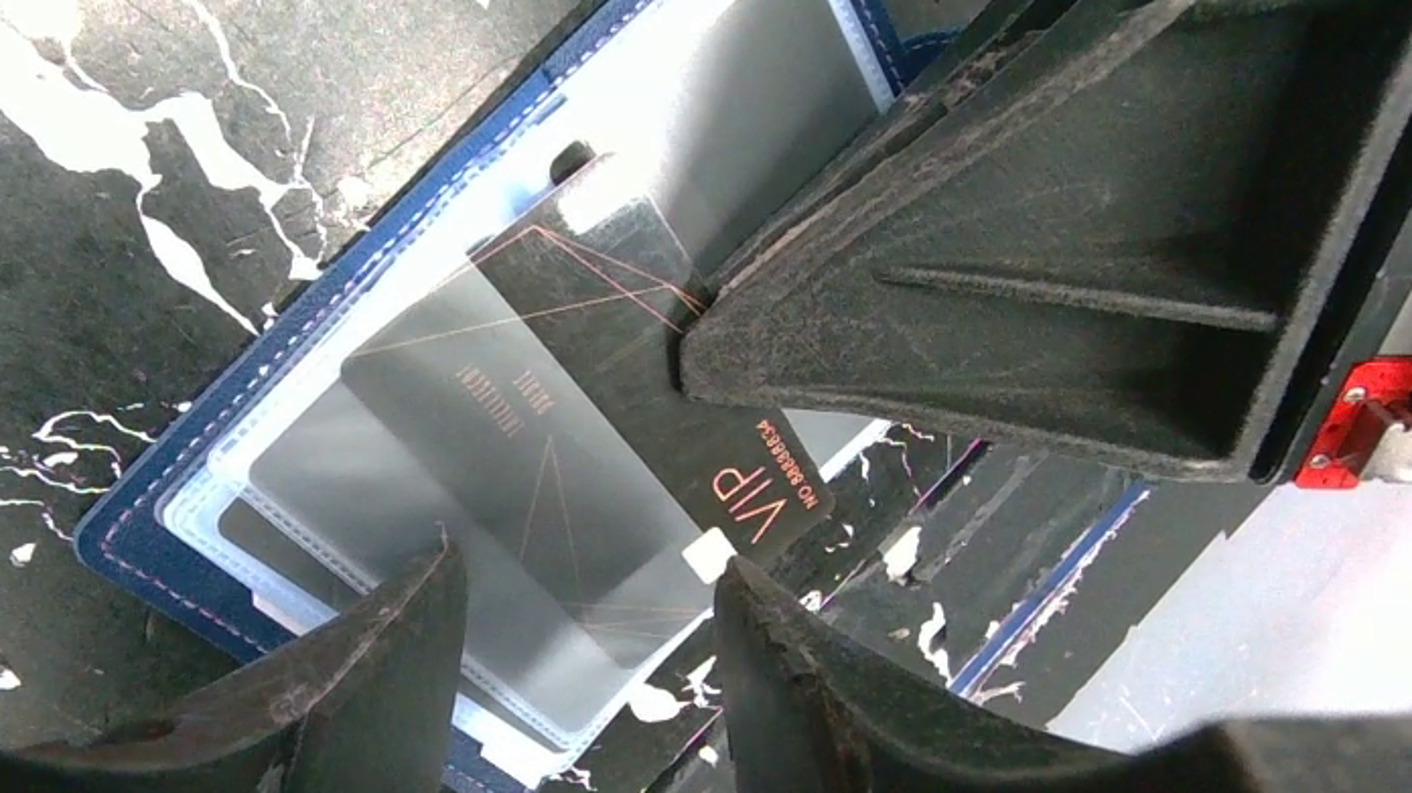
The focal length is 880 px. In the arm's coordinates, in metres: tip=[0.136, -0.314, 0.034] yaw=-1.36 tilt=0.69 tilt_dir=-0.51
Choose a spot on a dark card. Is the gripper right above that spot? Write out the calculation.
Dark card: at (562, 445)
Spot straight below the gripper: (561, 549)
Gap right in the picture ≈ 0.000 m
Gap up in the picture ≈ 0.020 m
Picture right, in the arm's axes = (cos(yaw), sin(yaw)) = (cos(-1.36), sin(-1.36)) = (0.209, -0.978)
Picture up, in the arm's axes = (-sin(yaw), cos(yaw)) = (0.978, 0.209)
Move = gap right × picture right + gap up × picture up = 0.000 × (0.209, -0.978) + 0.020 × (0.978, 0.209) = (0.020, 0.004) m
New position = tip + move = (0.136, -0.314) + (0.020, 0.004) = (0.156, -0.310) m
Length of the move = √(0.020² + 0.004²) = 0.02040 m
Lined up (within 0.02 m)? 0.02040 ≥ 0.02, so no
